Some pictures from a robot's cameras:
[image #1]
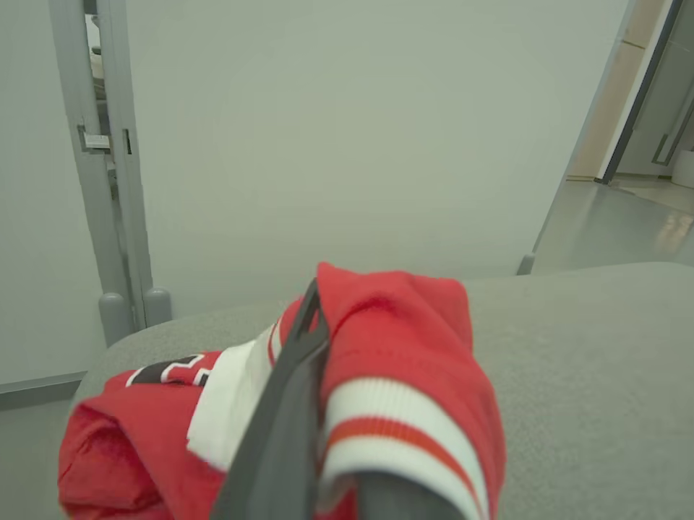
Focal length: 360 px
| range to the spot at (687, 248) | 2.186 m |
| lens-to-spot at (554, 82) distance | 0.764 m |
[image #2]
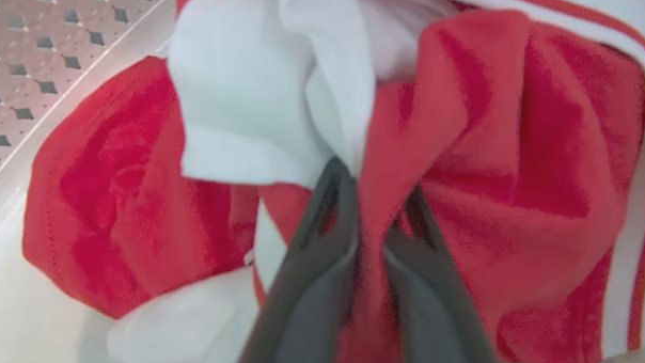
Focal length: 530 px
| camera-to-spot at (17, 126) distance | 0.173 m |
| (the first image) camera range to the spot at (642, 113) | 3.370 m |
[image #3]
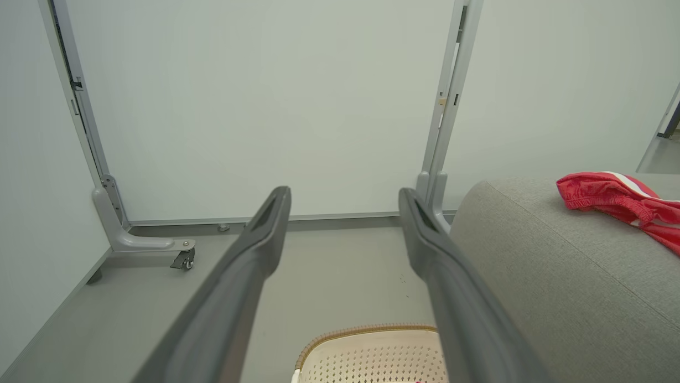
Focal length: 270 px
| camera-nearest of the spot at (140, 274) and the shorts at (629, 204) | The shorts at (629, 204) |
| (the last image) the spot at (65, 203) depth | 0.553 m |
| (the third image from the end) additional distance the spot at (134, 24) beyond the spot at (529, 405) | 0.113 m |
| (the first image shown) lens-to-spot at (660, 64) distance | 3.157 m |
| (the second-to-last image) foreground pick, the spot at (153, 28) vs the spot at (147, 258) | The spot at (147, 258) |
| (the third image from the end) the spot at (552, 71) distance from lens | 0.748 m |
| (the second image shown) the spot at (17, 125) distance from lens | 0.173 m |
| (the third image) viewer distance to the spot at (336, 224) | 1.009 m |
